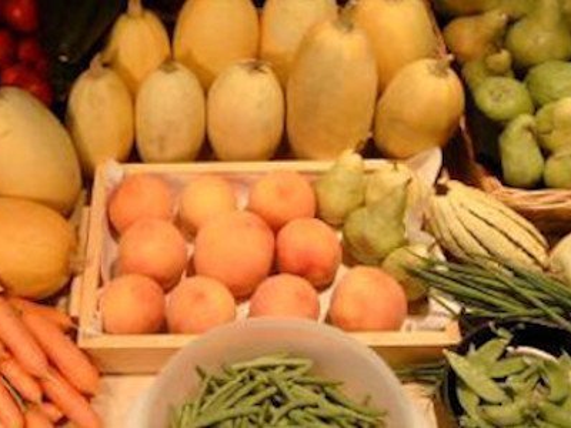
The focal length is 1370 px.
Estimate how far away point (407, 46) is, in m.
1.47
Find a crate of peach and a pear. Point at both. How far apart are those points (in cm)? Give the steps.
Crate of peach: pixel (257, 256), depth: about 137.8 cm
Pear: pixel (520, 153), depth: about 143.0 cm
Gap in the image plane: about 29.6 cm
Depth gap = 143.0 - 137.8 = 5.2 cm
Distance = sqrt(gap in the image plane^2 + depth gap^2) = sqrt(29.6^2 + 5.2^2) = 30.1 cm
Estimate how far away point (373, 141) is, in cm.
154.4
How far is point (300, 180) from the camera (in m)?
1.45
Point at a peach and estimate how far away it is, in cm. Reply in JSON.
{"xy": [234, 251], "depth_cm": 137.6}
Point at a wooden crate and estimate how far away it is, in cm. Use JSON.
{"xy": [169, 343], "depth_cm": 133.7}
